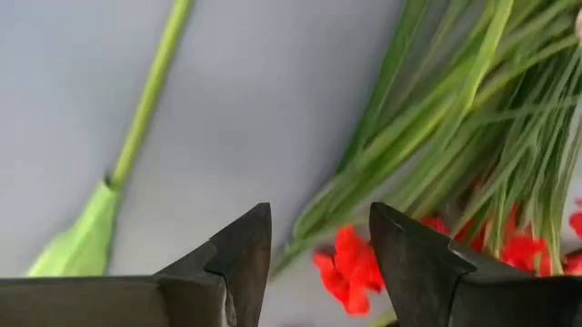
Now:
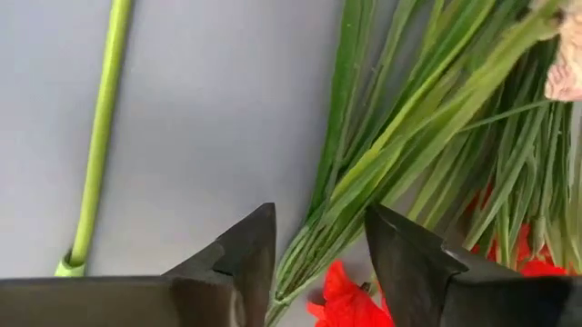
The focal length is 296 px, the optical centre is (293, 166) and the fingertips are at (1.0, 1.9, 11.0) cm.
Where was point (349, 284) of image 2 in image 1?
[357, 242]
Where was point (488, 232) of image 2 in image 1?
[484, 208]
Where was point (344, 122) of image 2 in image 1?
[383, 96]
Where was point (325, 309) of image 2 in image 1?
[332, 261]
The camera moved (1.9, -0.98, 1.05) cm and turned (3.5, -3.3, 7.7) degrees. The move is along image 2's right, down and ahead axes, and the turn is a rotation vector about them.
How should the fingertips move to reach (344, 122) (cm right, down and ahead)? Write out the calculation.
In image 1: (383, 96)
Lens distortion: small
With the camera's turn undone = (383, 96) rotated by (-3.5, 3.3, -7.7) degrees = (391, 101)
Parallax in x = 391 − 344 = 47 px
Pixels from centre = 391 − 293 = 98 px
Depth = (focal length × move right − pixels from centre × move ahead) ÷ parallax = (296 × 1.9 − 98 × 1.05) ÷ 47 = (562.4 − 102.9) ÷ 47 = 459.5 ÷ 47 = 9.8 cm
Right of the camera = (x − centre x) × depth ÷ focal length = (344 − 293) × 9.8 ÷ 296 = 1.7 cm
Down from the camera = (y − centre y) × depth ÷ focal length = (122 − 166) × 9.8 ÷ 296 = -1.5 cm
Offset = (right, down, depth) − fingertips = (1.7, -1.5, 9.8) − (1.0, 1.9, 11.0) = (0.7, -3.4, -1.2) cm
Between the fingers? no
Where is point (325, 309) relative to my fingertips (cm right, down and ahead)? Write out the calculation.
In image 1: (332, 261)
Lens distortion: small
With the camera's turn undone = (332, 261) rotated by (-3.5, 3.3, -7.7) degrees = (365, 275)
Parallax in x = 365 − 325 = 40 px
Pixels from centre = 365 − 293 = 72 px
Depth = (focal length × move right − pixels from centre × move ahead) ÷ parallax = (296 × 1.9 − 72 × 1.05) ÷ 40 = (562.4 − 75.6) ÷ 40 = 486.8 ÷ 40 = 12.2 cm
Right of the camera = (x − centre x) × depth ÷ focal length = (325 − 293) × 12.2 ÷ 296 = 1.3 cm
Down from the camera = (y − centre y) × depth ÷ focal length = (309 − 166) × 12.2 ÷ 296 = 5.9 cm
Offset = (right, down, depth) − fingertips = (1.3, 5.9, 12.2) − (1.0, 1.9, 11.0) = (0.3, 4.0, 1.2) cm
Between the fingers? no
